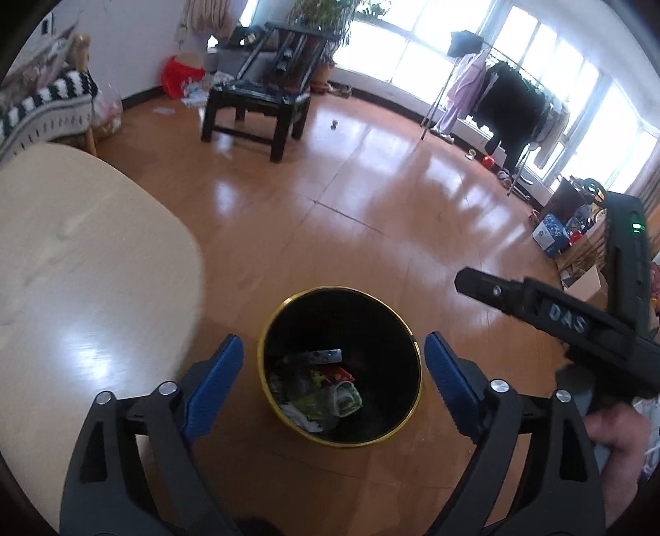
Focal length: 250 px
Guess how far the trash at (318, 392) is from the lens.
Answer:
About 444mm.
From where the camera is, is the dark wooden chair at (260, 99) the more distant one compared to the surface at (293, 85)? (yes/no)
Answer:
No.
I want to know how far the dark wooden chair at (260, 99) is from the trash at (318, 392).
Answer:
About 1049mm.
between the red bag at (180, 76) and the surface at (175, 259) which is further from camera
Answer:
The red bag at (180, 76).
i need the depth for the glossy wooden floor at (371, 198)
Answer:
About 1069mm.
